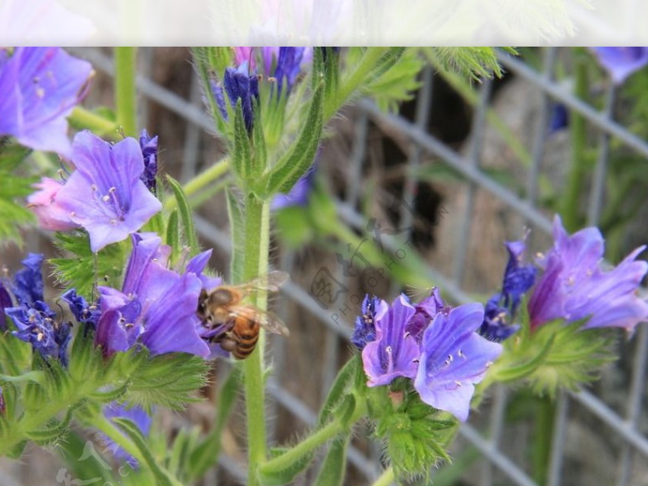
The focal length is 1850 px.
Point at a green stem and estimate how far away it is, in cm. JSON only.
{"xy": [256, 391], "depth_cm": 43.7}
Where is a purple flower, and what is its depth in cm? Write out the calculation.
Location: (426, 348)
Edges: (357, 321), (483, 373)
Span in the image = sqrt((483 - 357)^2 + (373 - 321)^2) = 136 px
True span ≈ 3.0 cm
Depth = focal length * true span / span in the image = 1850 * 3.0 / 136 = 40.8 cm
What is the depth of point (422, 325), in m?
0.406
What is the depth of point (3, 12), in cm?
45.2
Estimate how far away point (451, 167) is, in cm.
58.6
